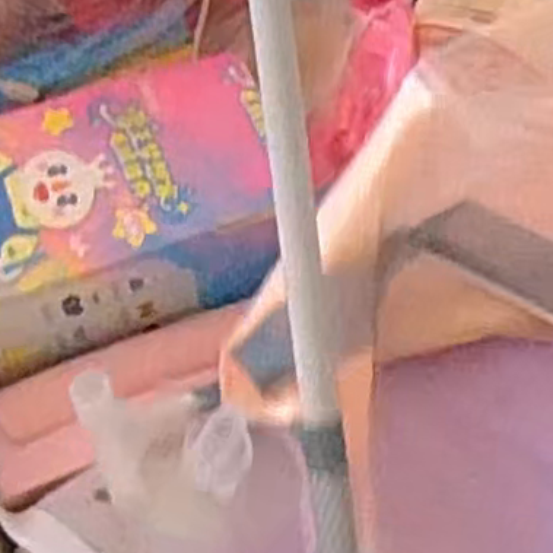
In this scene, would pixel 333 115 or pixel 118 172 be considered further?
pixel 333 115

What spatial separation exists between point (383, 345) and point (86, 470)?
0.172 m

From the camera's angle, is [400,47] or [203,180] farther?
[400,47]

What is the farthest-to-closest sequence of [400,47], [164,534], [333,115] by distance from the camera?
[400,47] > [333,115] > [164,534]

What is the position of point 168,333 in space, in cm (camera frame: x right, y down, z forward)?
(-6.3, 3.3, 58.3)

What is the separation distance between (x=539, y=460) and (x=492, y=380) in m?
0.048

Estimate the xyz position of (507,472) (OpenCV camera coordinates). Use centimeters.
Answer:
(11.7, 9.9, 51.1)

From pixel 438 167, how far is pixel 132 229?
16.5 cm

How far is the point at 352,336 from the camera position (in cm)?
45.9

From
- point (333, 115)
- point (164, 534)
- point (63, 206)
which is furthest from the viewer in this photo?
point (333, 115)

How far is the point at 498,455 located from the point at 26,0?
347 mm

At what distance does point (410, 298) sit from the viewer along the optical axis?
544mm

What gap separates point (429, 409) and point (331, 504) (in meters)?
0.144

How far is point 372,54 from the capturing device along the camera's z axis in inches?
29.67

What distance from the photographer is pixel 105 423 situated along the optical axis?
484 millimetres

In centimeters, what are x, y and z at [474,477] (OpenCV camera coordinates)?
(10.0, 10.1, 50.6)

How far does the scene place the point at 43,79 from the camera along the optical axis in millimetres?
582

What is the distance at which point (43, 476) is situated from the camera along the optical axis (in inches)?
21.08

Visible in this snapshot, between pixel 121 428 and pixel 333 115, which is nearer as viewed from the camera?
pixel 121 428

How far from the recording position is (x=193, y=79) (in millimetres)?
578

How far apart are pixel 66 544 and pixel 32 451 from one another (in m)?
0.069

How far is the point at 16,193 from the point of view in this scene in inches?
21.39

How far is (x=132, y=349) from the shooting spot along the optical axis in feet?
1.894
